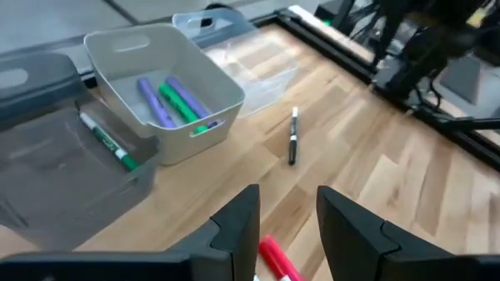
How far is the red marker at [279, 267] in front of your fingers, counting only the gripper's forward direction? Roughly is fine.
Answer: About 0.15 m along the axis.
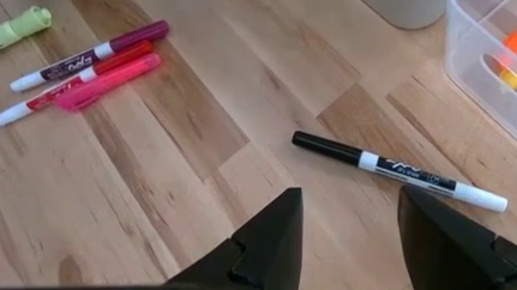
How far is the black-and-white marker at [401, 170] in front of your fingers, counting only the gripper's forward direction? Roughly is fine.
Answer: About 0.12 m along the axis.
